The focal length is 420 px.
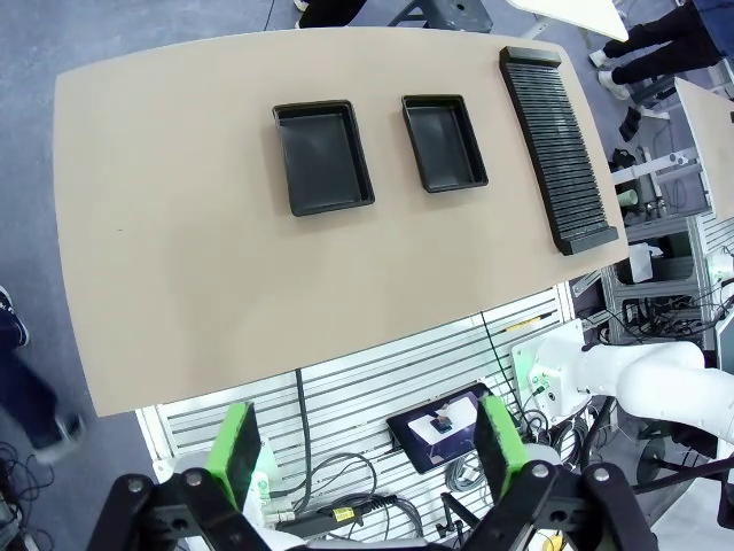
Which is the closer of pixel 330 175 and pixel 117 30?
pixel 330 175

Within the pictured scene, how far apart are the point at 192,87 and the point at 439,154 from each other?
464 mm

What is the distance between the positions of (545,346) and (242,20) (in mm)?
1706

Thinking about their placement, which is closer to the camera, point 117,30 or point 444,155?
point 444,155

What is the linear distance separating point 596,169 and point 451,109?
43.1 centimetres

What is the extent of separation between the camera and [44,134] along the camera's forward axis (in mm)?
1193

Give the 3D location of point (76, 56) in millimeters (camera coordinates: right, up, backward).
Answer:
(-1217, 935, -1229)

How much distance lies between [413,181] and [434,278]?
0.579 feet

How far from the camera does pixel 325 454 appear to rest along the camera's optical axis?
78.0 centimetres

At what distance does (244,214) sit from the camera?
62.5cm

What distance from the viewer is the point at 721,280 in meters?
1.30

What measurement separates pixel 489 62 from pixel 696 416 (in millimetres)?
821

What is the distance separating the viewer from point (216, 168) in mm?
613

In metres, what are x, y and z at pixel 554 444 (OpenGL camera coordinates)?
(0.481, -0.421, -0.931)

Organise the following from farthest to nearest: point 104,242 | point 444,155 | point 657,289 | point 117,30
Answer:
point 657,289, point 117,30, point 444,155, point 104,242

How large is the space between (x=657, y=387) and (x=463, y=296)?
395 mm

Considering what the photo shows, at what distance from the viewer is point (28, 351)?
1.15 meters

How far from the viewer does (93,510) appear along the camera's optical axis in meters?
1.18

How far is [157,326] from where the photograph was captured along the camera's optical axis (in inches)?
22.45

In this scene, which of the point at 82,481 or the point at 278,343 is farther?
the point at 82,481

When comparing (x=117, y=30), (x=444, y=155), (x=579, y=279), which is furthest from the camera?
(x=579, y=279)

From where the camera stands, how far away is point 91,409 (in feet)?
4.03

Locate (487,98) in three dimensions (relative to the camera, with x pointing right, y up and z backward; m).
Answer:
(0.257, 0.389, -0.798)
